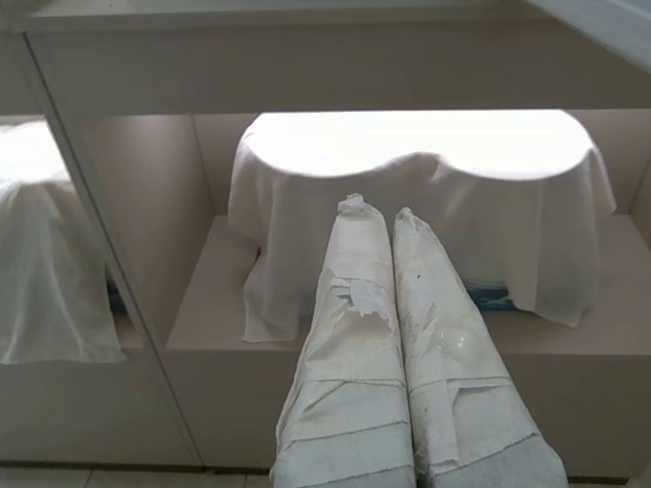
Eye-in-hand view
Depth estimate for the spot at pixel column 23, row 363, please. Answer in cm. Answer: 88.7 centimetres.
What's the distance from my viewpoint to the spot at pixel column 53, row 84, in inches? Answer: 22.6 inches.
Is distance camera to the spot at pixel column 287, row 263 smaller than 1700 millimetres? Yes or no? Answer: Yes.
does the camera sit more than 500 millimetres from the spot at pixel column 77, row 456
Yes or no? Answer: Yes.
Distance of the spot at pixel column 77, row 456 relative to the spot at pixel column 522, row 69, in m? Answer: 1.068 metres.
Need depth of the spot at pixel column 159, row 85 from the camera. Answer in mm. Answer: 562 millimetres.
